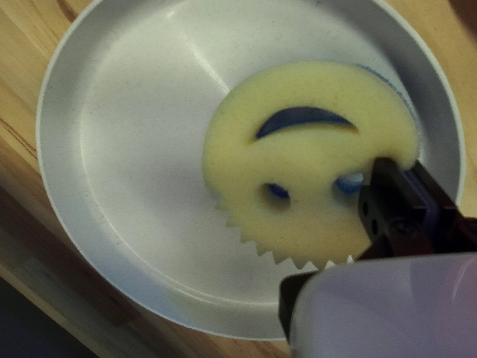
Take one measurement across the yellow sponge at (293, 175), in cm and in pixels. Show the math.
Real span ≈ 9.6 cm
Edges: (256, 243), (355, 65)
Span in pixels = √((355 - 256)² + (243 - 65)²) = 204 px
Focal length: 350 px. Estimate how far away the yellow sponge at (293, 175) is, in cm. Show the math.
Distance = focal length · real span / span in pixels = 350 · 9.6 / 204 = 16.5 cm
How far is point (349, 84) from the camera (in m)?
0.14
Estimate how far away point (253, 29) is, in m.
0.19
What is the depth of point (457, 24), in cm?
17.8
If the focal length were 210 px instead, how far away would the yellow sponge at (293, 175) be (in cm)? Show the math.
Distance = focal length · real span / span in pixels = 210 · 9.6 / 204 = 9.9 cm
